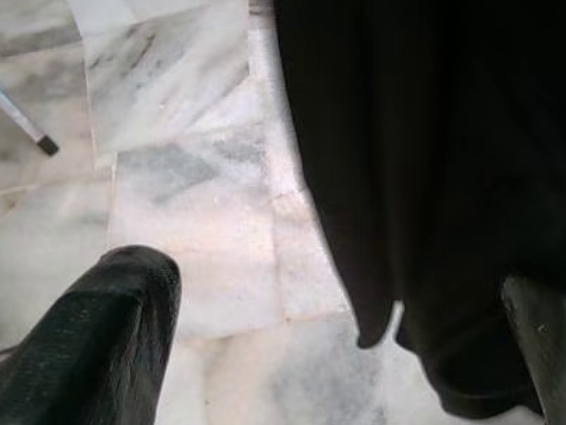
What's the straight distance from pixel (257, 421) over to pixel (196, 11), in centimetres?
About 73.0cm

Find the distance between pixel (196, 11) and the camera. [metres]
About 1.051m

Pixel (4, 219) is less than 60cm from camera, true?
No

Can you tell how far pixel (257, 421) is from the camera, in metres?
About 0.696m

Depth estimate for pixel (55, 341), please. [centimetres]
About 6.5cm

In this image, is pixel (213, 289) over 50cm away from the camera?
Yes

